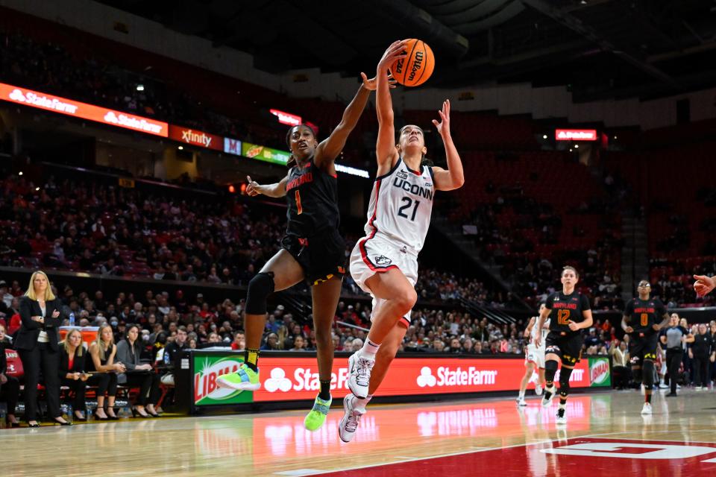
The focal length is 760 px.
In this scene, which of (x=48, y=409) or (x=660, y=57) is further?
(x=660, y=57)

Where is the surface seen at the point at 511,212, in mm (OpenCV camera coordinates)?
(7859, -1358, 38969)

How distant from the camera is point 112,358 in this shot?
1276 cm

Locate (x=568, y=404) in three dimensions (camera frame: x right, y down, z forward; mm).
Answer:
(4449, 3504, 16047)

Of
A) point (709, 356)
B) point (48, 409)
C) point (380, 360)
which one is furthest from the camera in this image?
point (709, 356)

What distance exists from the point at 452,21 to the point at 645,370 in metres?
21.2

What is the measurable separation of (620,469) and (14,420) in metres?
9.15

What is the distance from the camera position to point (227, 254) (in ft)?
84.1

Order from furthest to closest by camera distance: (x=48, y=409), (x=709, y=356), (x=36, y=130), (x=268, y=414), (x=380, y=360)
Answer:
(x=36, y=130), (x=709, y=356), (x=268, y=414), (x=48, y=409), (x=380, y=360)

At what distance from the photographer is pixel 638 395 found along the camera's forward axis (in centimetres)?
2009

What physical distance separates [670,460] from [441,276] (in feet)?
90.4

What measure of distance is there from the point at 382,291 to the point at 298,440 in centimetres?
303

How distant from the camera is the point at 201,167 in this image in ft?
117

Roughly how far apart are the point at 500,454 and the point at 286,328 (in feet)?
40.9

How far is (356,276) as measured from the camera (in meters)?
6.43

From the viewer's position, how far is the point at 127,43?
3225 cm

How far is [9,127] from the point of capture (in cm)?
2819

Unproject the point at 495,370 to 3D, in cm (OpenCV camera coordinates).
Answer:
(358, 343, 1978)

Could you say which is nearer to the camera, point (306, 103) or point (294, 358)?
point (294, 358)

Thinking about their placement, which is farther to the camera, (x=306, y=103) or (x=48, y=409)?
(x=306, y=103)

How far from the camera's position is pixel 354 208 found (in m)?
38.6

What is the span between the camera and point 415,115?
132 ft

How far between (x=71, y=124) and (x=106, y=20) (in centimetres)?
560
